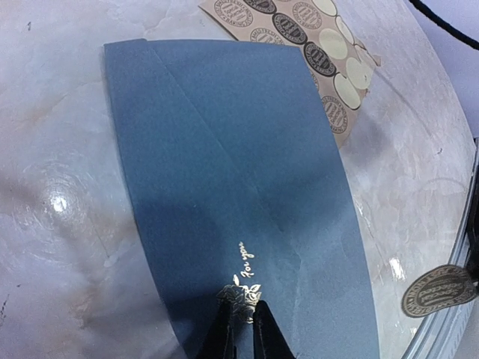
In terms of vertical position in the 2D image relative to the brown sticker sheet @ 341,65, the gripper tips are further down.
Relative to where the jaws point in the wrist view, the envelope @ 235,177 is 4.0 cm up.
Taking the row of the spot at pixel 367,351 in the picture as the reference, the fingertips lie above it.
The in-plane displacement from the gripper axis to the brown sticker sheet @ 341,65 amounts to 7.1 cm right and 8.7 cm up.
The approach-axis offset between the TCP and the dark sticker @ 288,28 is 11.4 cm.
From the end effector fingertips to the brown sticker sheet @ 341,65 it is 16.6 cm.
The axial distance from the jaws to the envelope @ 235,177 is 3.6 cm.
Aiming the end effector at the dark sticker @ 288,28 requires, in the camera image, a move up.
